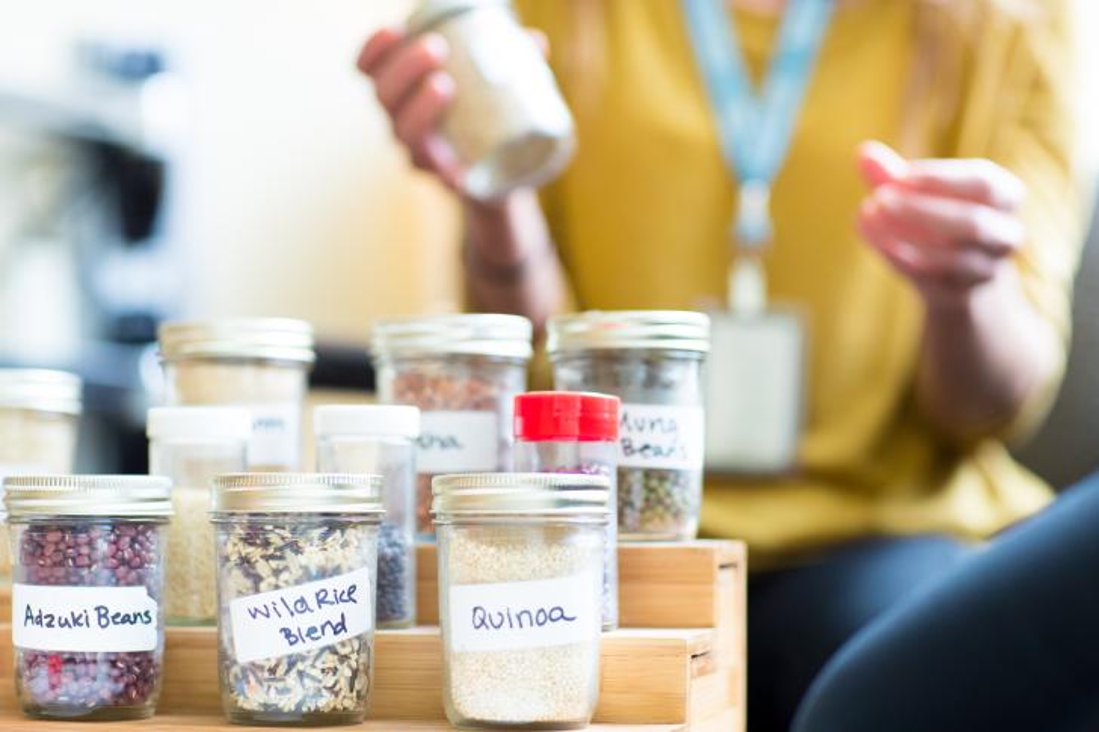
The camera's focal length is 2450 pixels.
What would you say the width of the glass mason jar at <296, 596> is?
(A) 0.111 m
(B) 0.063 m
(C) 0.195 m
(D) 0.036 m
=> (B)
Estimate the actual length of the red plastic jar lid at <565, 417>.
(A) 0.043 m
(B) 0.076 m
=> (A)
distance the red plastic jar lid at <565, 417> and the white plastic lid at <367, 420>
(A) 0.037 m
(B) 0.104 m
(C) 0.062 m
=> (B)
